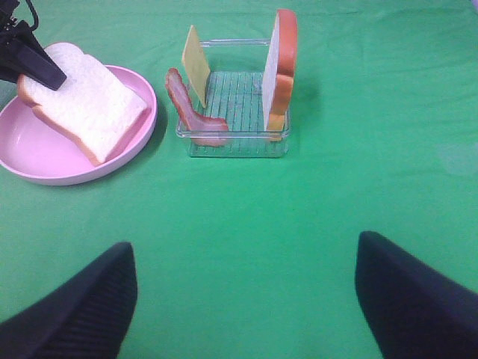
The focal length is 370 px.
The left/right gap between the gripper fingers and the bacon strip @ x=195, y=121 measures 5.2 centimeters left.
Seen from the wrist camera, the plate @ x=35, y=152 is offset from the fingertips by 25.4 centimeters left.
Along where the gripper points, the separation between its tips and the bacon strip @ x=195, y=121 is 36.1 centimeters.
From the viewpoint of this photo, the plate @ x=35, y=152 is 47.6 centimeters away.
